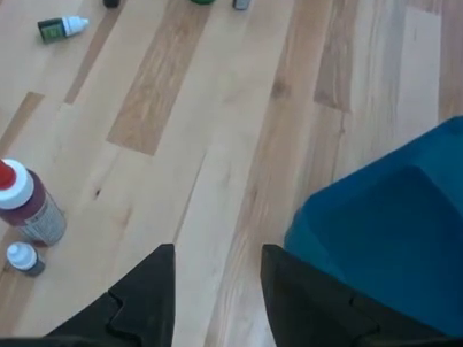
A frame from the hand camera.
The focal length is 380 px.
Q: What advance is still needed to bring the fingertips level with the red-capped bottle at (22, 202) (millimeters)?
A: About 112 millimeters
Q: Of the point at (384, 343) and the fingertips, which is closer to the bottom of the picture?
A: The point at (384, 343)
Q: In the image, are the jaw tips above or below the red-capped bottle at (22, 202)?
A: Below
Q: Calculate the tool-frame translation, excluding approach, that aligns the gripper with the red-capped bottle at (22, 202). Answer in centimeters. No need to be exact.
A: 11 centimeters to the left, 3 centimeters down
